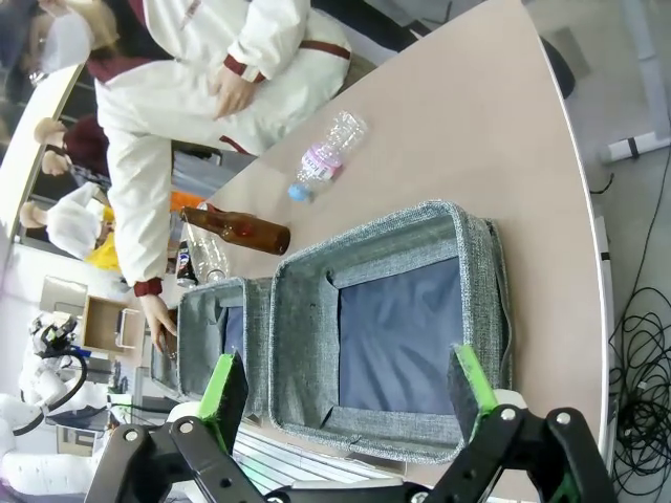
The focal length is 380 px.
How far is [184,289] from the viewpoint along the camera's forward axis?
107.6 cm

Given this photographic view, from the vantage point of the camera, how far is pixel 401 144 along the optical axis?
1.621 feet

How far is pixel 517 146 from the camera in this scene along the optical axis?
356 mm

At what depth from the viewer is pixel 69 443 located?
7.811ft

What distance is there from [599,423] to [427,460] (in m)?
0.15

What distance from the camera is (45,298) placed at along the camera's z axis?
13.997 ft

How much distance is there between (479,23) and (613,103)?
103.6 centimetres

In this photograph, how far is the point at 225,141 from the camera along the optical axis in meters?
0.82

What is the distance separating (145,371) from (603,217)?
2587mm

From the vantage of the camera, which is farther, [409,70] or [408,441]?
[409,70]

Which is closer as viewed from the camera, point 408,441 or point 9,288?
point 408,441

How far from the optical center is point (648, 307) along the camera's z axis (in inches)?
33.24

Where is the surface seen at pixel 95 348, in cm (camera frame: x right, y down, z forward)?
(-164.7, 60.8, 218.6)

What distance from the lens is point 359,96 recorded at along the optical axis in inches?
23.36

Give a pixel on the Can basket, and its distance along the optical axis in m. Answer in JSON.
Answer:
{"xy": [474, 304], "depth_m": 0.283}

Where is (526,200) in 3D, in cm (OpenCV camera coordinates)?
(18.9, -5.9, 34.0)

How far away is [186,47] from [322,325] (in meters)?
0.57

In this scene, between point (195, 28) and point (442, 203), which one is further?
point (195, 28)
